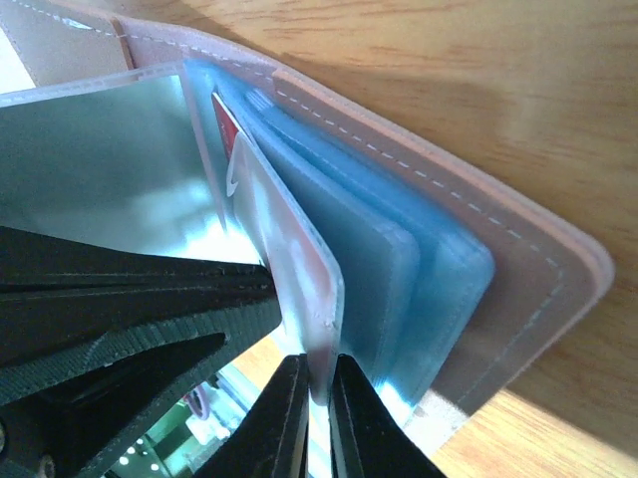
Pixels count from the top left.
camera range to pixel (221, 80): 0.079 meters
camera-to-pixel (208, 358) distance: 0.095 meters
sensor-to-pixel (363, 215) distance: 0.061 meters
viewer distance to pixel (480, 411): 0.088 meters
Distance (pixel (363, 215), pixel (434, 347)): 0.029 meters
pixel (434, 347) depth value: 0.071 meters
